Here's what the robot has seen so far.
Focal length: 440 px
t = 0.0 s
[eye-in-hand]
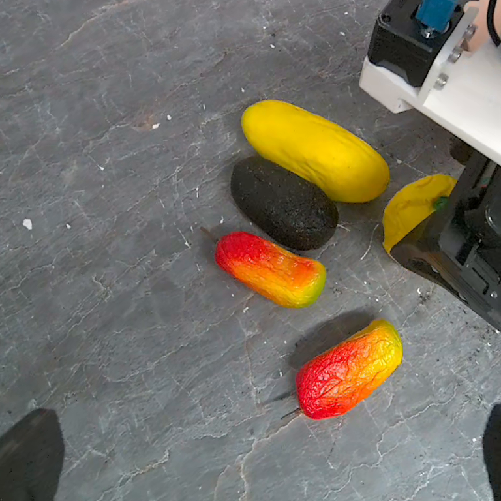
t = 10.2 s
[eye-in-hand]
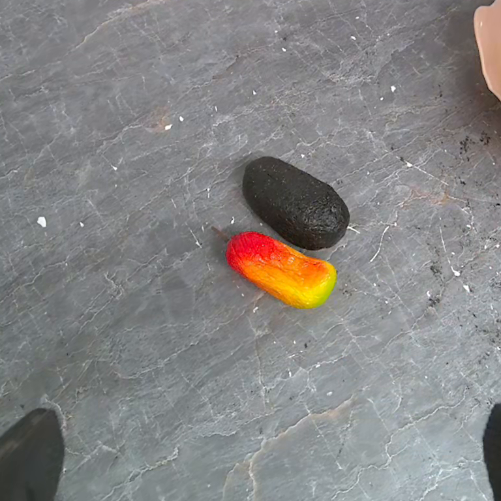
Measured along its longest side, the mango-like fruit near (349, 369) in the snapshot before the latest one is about 3.1 inches.
